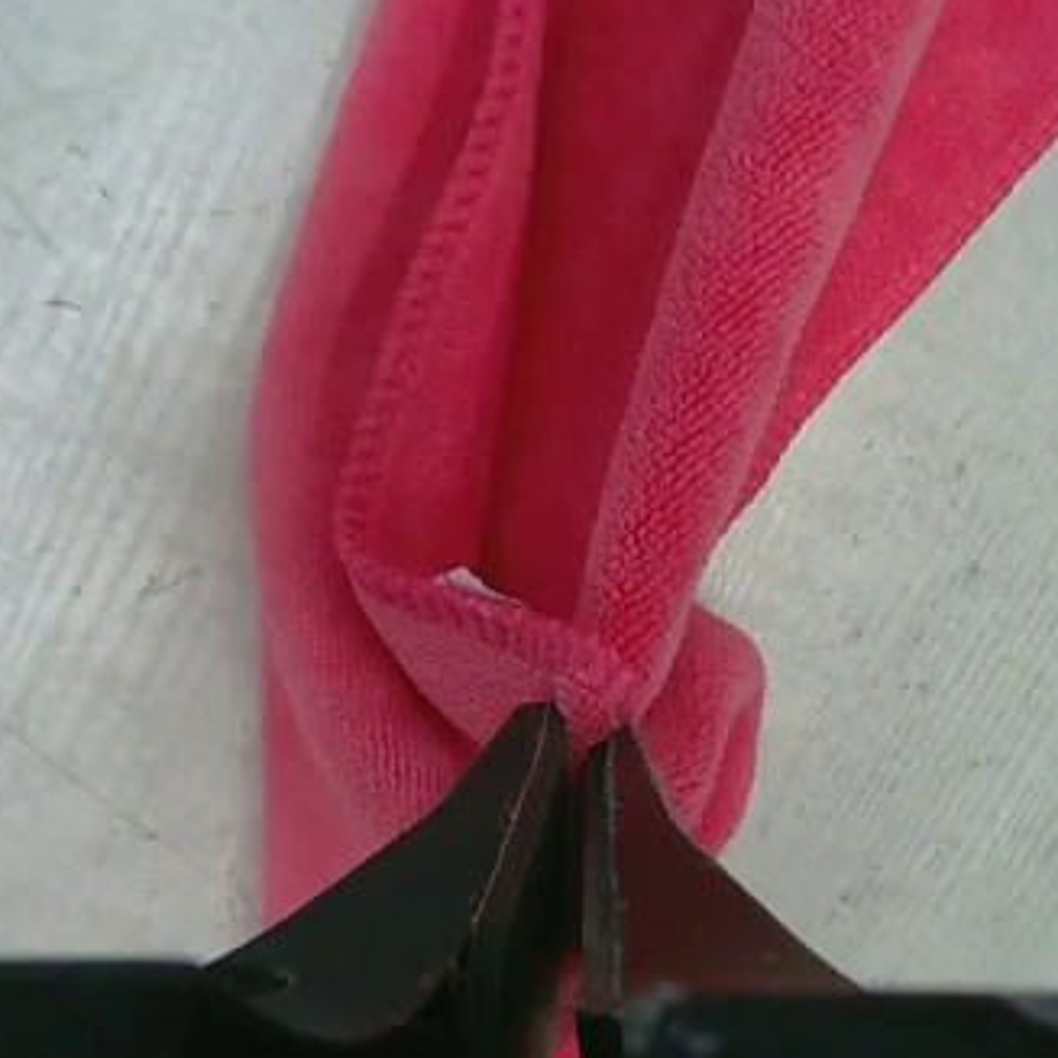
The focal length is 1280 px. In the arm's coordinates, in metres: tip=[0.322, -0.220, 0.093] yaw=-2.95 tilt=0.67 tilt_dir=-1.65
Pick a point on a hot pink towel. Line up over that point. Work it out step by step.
Hot pink towel: pixel (584, 182)
Where the gripper would land: (518, 620)
Offset right in the picture ≈ 0.013 m
Offset up in the picture ≈ 0.068 m
Picture right, in the arm's axes = (cos(yaw), sin(yaw)) = (cos(-2.95), sin(-2.95)) = (-0.982, -0.190)
Picture up, in the arm's axes = (-sin(yaw), cos(yaw)) = (0.190, -0.982)
Move = offset right * picture right + offset up * picture up = 0.013 * (-0.982, -0.190) + 0.068 * (0.190, -0.982) = (0.000, -0.069) m
Goal = tip + move = (0.322, -0.220) + (0.000, -0.069) = (0.322, -0.289) m
Length of the move = sqrt(0.000^2 + (-0.069)^2) = 0.069 m
Lined up already (within 0.02 m)? 0.069 >= 0.02, so no
